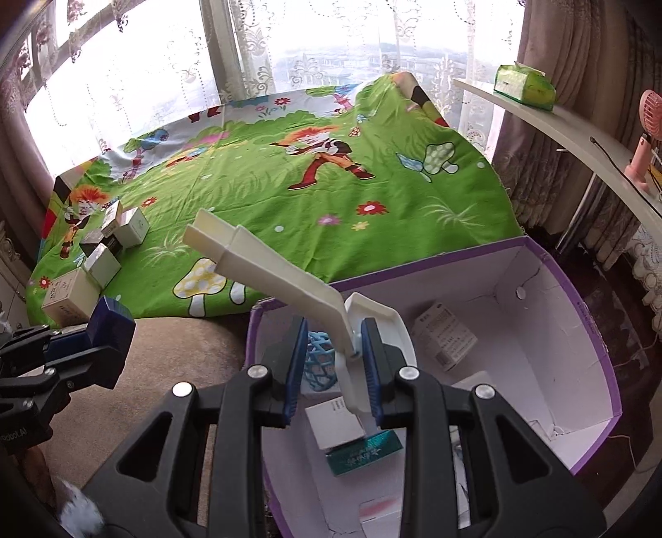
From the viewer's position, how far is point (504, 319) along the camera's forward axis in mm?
281

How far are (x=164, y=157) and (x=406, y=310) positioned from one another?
68.9 centimetres

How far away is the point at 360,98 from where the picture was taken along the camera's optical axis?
481mm

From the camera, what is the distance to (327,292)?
10.0 cm

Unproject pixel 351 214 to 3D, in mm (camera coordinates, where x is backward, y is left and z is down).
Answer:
(-286, -18, -49)

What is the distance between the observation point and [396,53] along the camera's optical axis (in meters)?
0.50

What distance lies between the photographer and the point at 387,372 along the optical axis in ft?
0.26

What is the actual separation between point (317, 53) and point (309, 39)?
0.169 ft

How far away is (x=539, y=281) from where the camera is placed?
22.4 centimetres

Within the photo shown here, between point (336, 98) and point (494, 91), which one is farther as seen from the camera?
point (336, 98)

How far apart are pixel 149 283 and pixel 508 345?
44.9 cm

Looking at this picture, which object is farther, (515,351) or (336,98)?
(336,98)

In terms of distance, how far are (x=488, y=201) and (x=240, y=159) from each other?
41.6 centimetres

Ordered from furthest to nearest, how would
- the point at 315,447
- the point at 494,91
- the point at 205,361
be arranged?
the point at 494,91 > the point at 315,447 > the point at 205,361

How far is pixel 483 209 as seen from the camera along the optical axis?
10.37 inches

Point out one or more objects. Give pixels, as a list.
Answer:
- white shelf [579,141]
- green tissue pack [524,85]
- open purple storage box [567,288]

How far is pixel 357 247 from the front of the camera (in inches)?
9.66

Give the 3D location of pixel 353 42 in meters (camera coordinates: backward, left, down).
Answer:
(-0.521, -0.051, -0.596)
